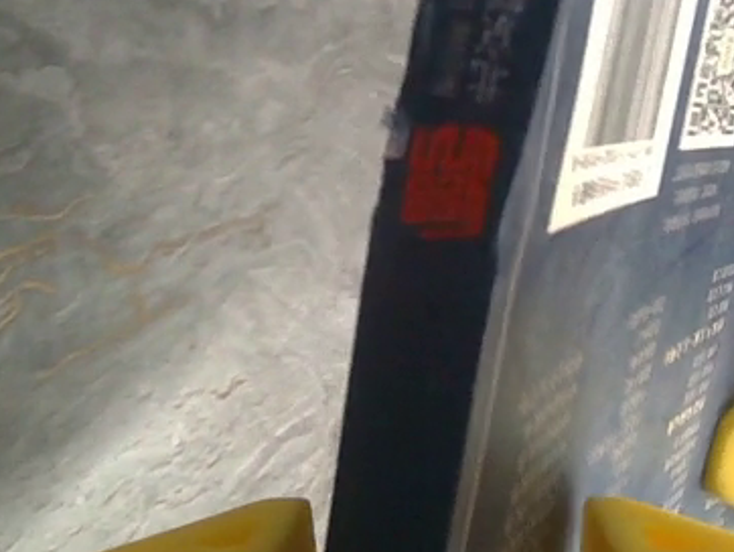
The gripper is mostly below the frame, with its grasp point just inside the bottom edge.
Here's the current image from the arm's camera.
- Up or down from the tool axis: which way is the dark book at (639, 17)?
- You'd move up.
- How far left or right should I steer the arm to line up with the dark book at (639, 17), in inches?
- Estimate: 0.7 inches right.
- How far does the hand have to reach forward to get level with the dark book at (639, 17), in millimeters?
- Approximately 5 millimeters.
